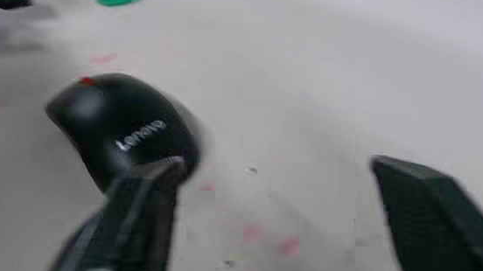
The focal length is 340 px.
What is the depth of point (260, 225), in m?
0.163
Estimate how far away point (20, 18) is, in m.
0.370
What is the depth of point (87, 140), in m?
0.186
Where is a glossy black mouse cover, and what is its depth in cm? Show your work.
Pixel: (122, 124)
Edges: (83, 161), (169, 101)
Size in pixels = √((169 − 83)² + (161 − 101)²) = 105 px
Physical size ≈ 5.9 cm
Distance = focal length × physical size / size in pixels = 340 × 5.9 / 105 = 19.1 cm
